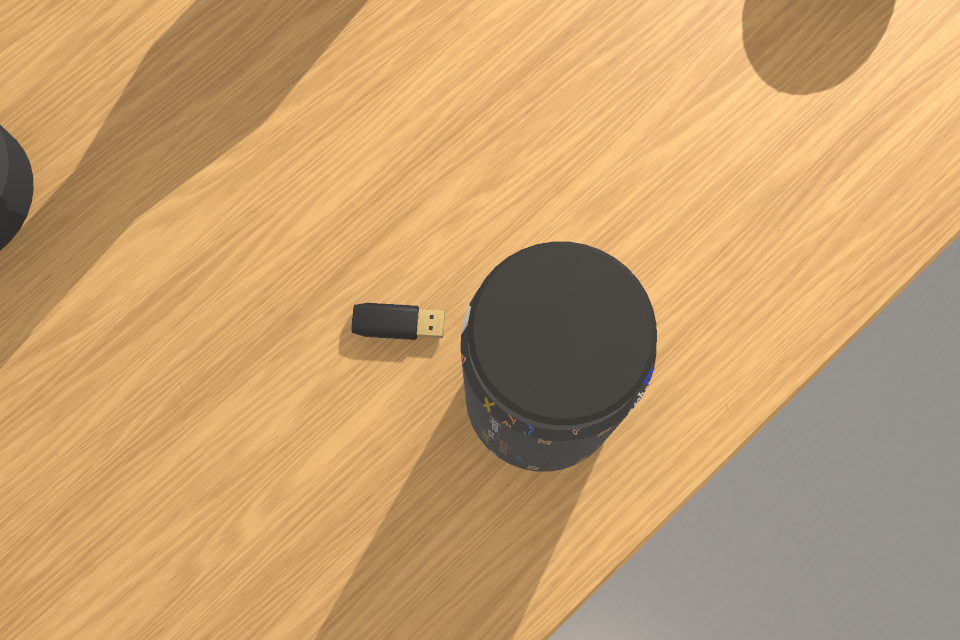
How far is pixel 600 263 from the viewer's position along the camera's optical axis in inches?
13.86

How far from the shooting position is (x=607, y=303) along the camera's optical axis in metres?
0.35

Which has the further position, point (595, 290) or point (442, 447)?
point (442, 447)

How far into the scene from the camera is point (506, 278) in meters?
0.35

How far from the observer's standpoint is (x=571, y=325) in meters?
0.35

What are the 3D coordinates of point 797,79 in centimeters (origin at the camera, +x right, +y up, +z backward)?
(15.6, 11.8, -51.1)

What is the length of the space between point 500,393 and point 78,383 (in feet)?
0.76

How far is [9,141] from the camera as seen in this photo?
1.566ft

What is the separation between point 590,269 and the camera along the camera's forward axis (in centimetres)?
35.2

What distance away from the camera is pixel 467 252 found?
1.606ft

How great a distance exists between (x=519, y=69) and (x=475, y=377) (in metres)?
0.21

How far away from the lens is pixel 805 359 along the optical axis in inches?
18.75

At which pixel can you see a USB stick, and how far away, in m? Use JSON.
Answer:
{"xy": [396, 321], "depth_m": 0.472}

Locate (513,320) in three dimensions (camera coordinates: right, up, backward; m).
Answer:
(0.011, 0.000, -0.347)

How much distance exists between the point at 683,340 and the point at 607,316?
14.1 centimetres

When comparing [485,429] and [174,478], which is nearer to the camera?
[485,429]

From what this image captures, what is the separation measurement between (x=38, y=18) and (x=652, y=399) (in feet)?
1.17

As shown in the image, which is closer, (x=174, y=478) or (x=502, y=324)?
(x=502, y=324)
